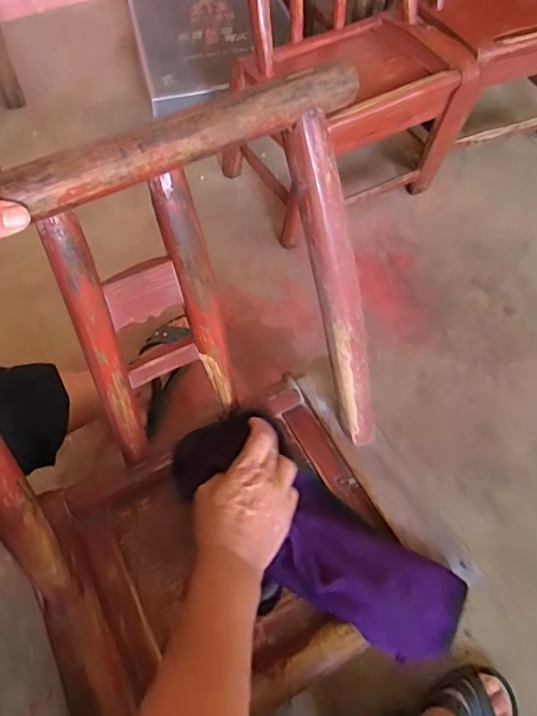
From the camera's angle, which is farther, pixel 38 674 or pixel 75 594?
pixel 38 674

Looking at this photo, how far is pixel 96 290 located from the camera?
374 mm

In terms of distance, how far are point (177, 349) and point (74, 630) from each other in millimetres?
272

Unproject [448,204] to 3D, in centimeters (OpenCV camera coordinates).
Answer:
(38.8, -35.1, 114.8)

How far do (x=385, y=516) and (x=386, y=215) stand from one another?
28.09 inches

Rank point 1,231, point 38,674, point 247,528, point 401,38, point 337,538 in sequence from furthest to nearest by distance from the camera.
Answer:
point 401,38
point 38,674
point 337,538
point 247,528
point 1,231

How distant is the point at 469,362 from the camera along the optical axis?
99.9 cm

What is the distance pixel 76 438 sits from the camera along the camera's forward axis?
839mm

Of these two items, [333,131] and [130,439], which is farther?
[333,131]

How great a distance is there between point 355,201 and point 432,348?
335mm

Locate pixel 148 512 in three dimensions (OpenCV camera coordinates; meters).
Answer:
(-0.131, 0.154, 0.553)

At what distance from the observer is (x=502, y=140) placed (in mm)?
1194

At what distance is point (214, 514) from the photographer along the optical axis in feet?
1.61

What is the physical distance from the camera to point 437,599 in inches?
20.48

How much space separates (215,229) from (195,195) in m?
0.10

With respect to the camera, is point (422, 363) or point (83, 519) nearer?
point (83, 519)

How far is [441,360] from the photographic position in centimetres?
99.4

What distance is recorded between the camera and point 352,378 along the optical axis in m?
0.52

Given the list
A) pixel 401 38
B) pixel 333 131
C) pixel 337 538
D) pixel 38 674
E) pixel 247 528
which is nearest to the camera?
pixel 247 528

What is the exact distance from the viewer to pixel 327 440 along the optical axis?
607mm

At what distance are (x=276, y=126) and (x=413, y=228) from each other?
2.644 ft

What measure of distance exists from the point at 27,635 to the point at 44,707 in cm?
8.5

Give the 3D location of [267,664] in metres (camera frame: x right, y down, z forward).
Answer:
(-0.009, 0.263, 0.517)
